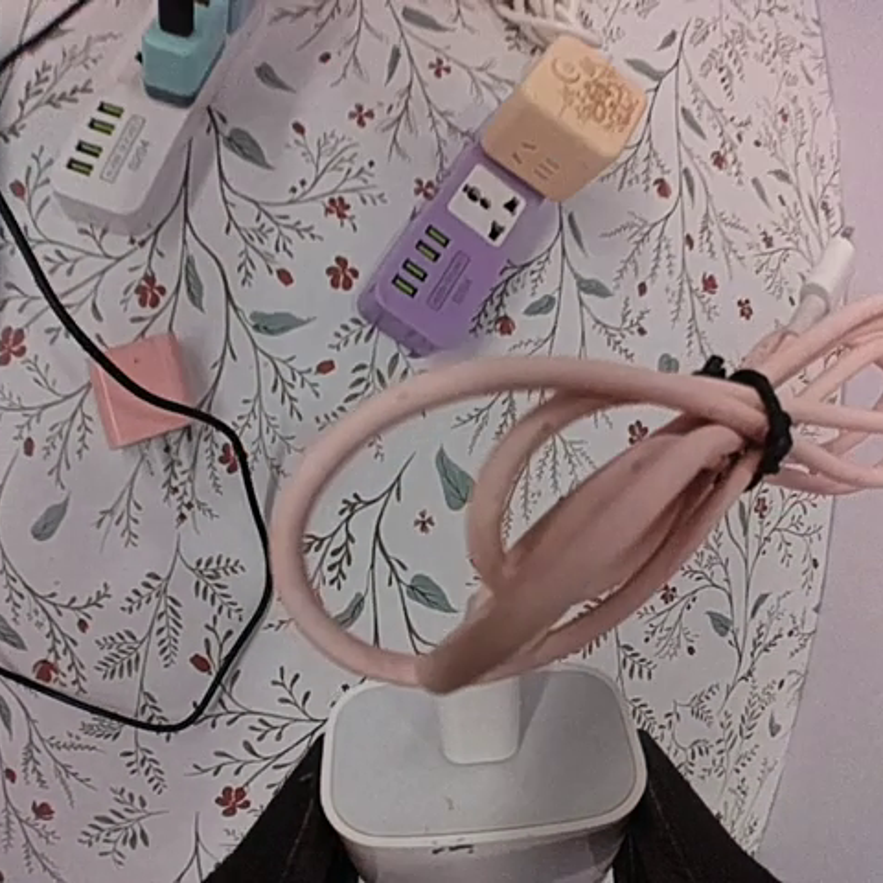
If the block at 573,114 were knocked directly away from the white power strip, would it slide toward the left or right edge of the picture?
Right.
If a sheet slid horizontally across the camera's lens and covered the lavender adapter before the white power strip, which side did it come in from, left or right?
Right.
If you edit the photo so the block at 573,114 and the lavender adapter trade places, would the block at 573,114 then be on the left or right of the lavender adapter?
Left.
